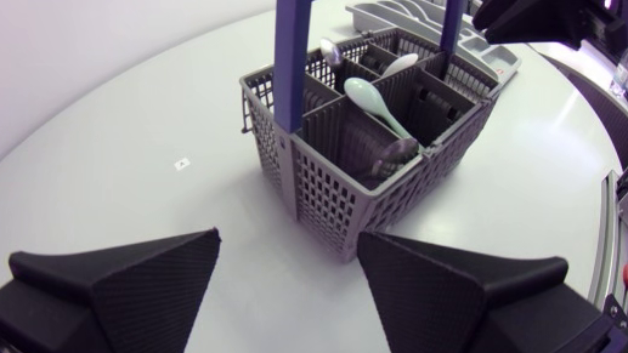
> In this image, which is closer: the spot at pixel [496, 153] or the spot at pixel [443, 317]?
spot at pixel [443, 317]
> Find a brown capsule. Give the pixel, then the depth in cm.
Brown capsule not found.
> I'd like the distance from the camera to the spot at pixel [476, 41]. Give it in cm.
50.2
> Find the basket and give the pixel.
[324, 178]
